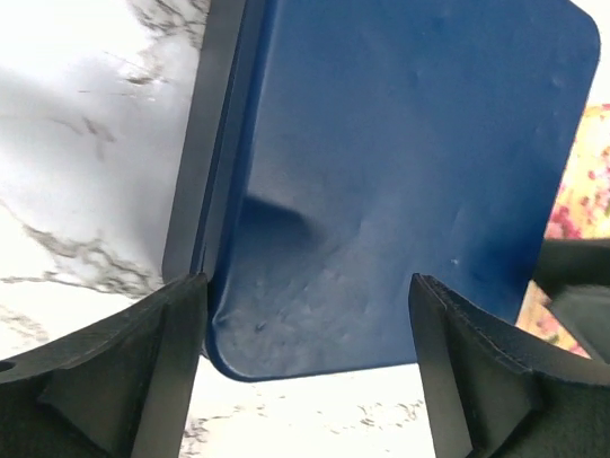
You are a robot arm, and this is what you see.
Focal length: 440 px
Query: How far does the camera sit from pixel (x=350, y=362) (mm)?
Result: 191 mm
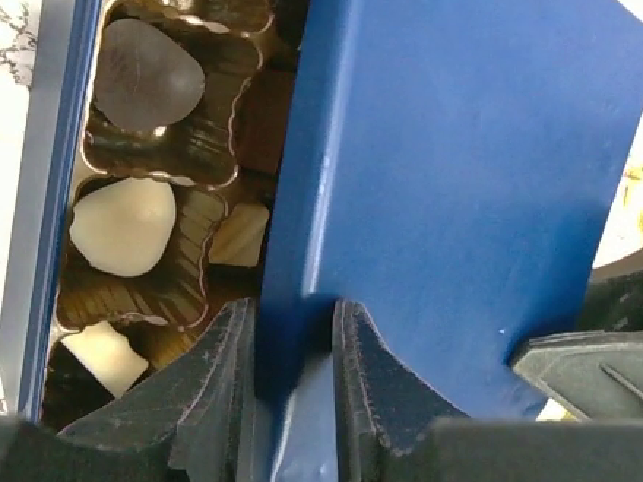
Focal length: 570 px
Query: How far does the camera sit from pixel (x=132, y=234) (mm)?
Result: 180 mm
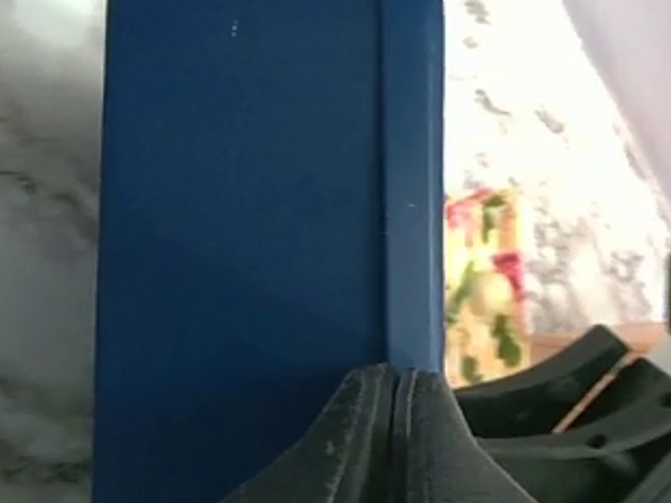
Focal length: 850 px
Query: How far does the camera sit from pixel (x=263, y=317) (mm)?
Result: 149 mm
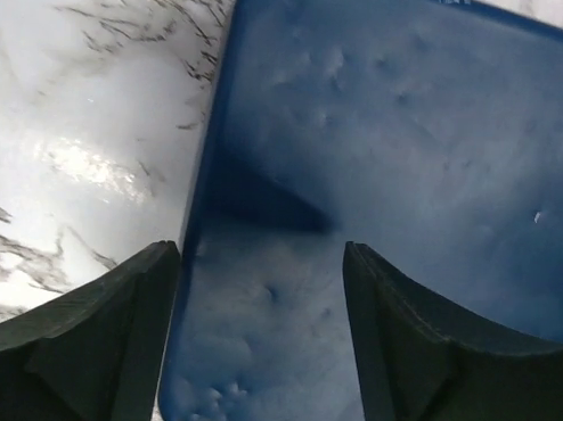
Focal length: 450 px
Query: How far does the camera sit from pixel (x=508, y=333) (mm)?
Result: 74 mm
